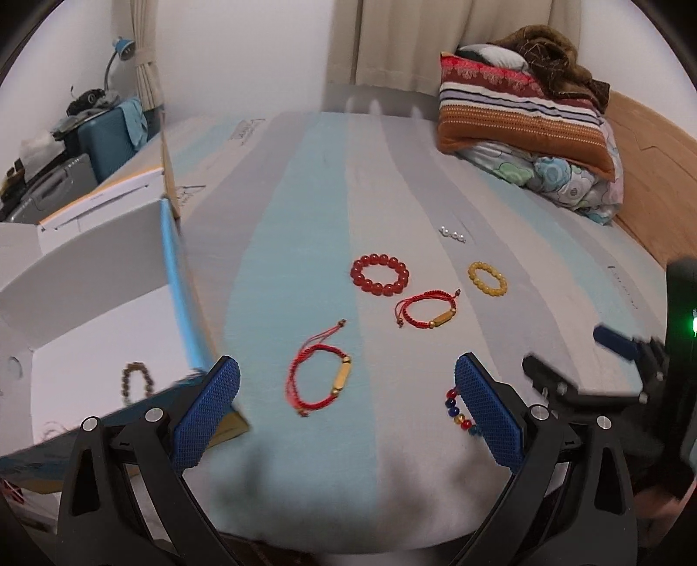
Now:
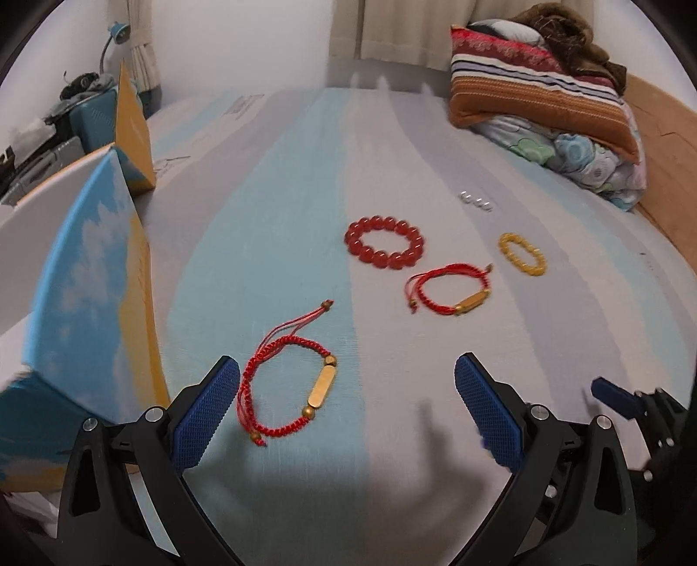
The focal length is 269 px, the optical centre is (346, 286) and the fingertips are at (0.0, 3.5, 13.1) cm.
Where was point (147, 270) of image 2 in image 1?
[197, 296]
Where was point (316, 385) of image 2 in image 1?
[339, 375]
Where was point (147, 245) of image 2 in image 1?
[191, 274]
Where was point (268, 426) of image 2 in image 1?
[308, 402]
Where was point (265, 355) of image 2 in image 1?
[302, 357]
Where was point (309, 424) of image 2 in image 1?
[335, 400]
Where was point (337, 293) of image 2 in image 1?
[348, 313]
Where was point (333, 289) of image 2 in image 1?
[345, 310]
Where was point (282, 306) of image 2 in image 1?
[309, 322]
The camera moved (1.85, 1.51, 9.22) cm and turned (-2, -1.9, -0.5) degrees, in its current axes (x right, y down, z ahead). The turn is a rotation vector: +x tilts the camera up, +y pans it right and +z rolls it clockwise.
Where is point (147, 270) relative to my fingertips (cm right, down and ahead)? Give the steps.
In image 1: (197, 296)
Lens distortion: too large to triangulate
Estimated depth ≈ 20.2 cm
Right of the camera ≈ -18.8 cm
Down from the camera ≈ -1.5 cm
Offset = (right, down, depth) - fingertips = (-18.8, -1.5, 20.2) - (0.0, 3.5, 13.1) = (-18.8, -5.0, 7.1) cm
Is that point where the fingertips would close? no
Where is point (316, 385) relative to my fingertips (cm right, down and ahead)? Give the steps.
In image 1: (339, 375)
Lens distortion: small
Without the rotation = (339, 375) rotated by (2, 1.9, 0.5) degrees = (347, 365)
Parallax in x = 347 - 316 = 31 px
Pixels from centre = 347 - 346 = 1 px
Depth = (focal length × move right - pixels from centre × move ahead) / parallax = (269 × 1.85 - 1 × 9.22) / 31 = (497.65 - 9.22) / 31 = 488.43 / 31 = 15.8 cm
Right of the camera ≈ -1.8 cm
Down from the camera ≈ 6.2 cm
Offset = (right, down, depth) - fingertips = (-1.8, 6.2, 15.8) - (0.0, 3.5, 13.1) = (-1.8, 2.7, 2.7) cm
Is that point where the fingertips would close? no
